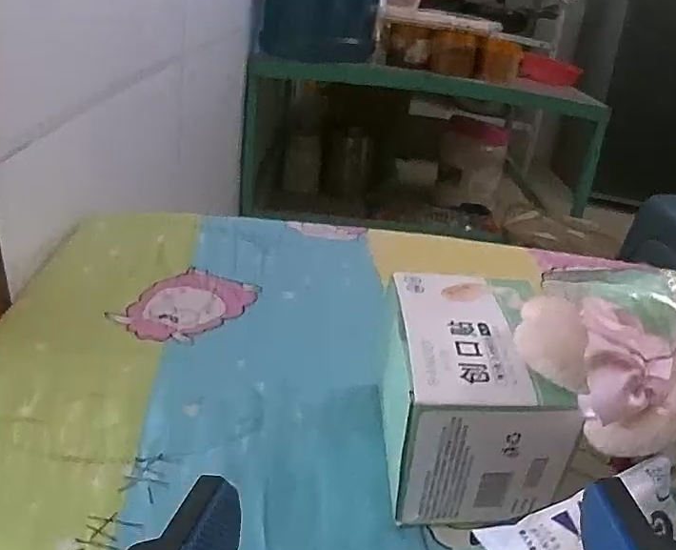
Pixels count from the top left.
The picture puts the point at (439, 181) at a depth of 1.980 metres.
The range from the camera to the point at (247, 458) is 0.243 metres.
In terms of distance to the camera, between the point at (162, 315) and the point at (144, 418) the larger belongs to the point at (162, 315).
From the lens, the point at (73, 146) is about 0.444 metres away.
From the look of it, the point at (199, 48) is 0.799 metres from the camera.
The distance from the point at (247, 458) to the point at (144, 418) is 0.056 metres.
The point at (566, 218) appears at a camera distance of 1.200 metres.
